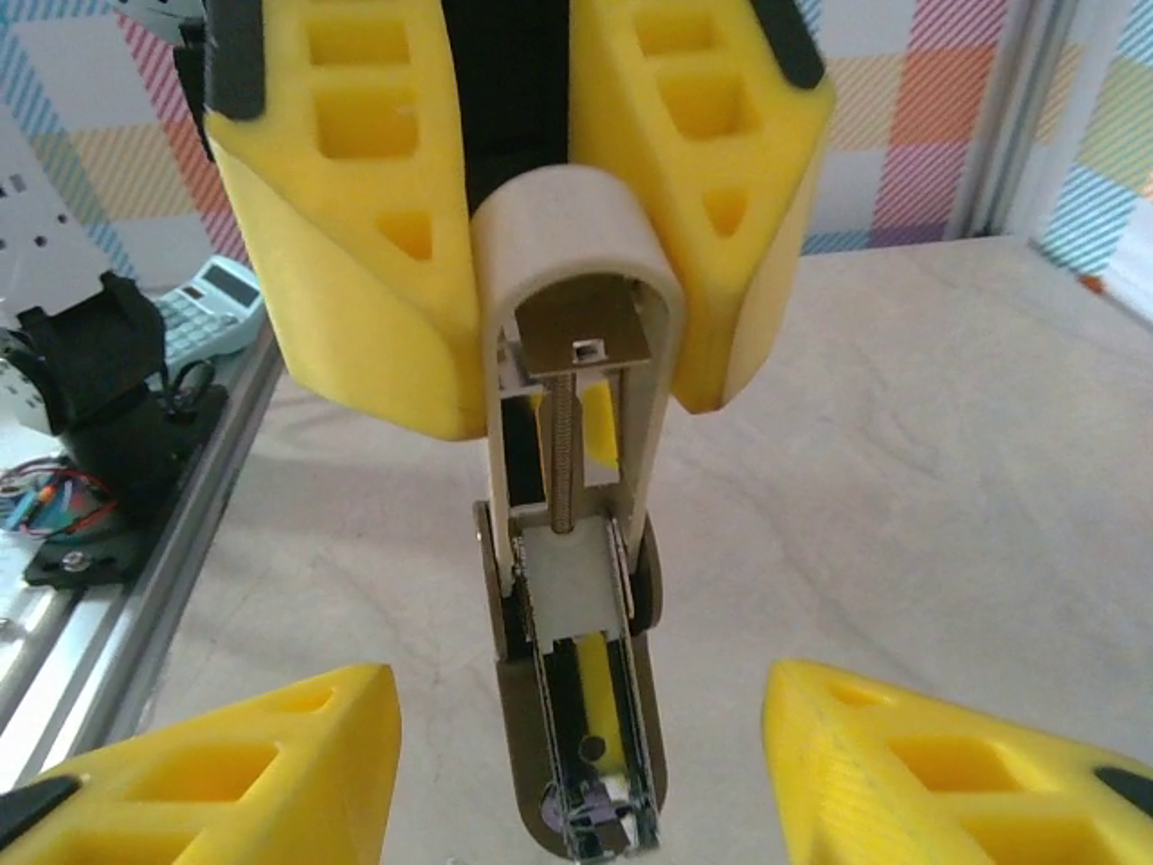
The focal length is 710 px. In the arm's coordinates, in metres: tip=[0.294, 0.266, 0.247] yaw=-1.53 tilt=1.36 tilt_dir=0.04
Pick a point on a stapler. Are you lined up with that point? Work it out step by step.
Stapler: at (573, 757)
Where the gripper would land if lowered vertically: (582, 788)
Gap right in the image: about -0.001 m
Gap up in the image: about 0.004 m
Image right, in the arm's axes = (cos(yaw), sin(yaw)) = (cos(-1.53), sin(-1.53)) = (0.041, -0.999)
Image up, in the arm's axes = (-sin(yaw), cos(yaw)) = (0.999, 0.041)
Move = gap right * image right + gap up * image up = -0.001 * (0.041, -0.999) + 0.004 * (0.999, 0.041) = (0.004, 0.001) m
Goal = tip + move = (0.294, 0.266) + (0.004, 0.001) = (0.298, 0.267) m
Distance to move = sqrt(0.004^2 + 0.001^2) = 0.004 m
Lined up (within 0.02 m)? 0.004 < 0.02, so yes
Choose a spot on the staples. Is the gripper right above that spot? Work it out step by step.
Staples: at (573, 577)
Where the gripper would land if lowered vertically: (582, 788)
Gap right in the image: about 0.000 m
Gap up in the image: about 0.019 m
Image right, in the arm's axes = (cos(yaw), sin(yaw)) = (cos(-1.53), sin(-1.53)) = (0.041, -0.999)
Image up, in the arm's axes = (-sin(yaw), cos(yaw)) = (0.999, 0.041)
Move = gap right * image right + gap up * image up = 0.000 * (0.041, -0.999) + 0.019 * (0.999, 0.041) = (0.019, 0.001) m
Goal = tip + move = (0.294, 0.266) + (0.019, 0.001) = (0.313, 0.267) m
Distance to move = sqrt(0.019^2 + 0.001^2) = 0.019 m
Lined up (within 0.02 m)? 0.019 < 0.02, so yes
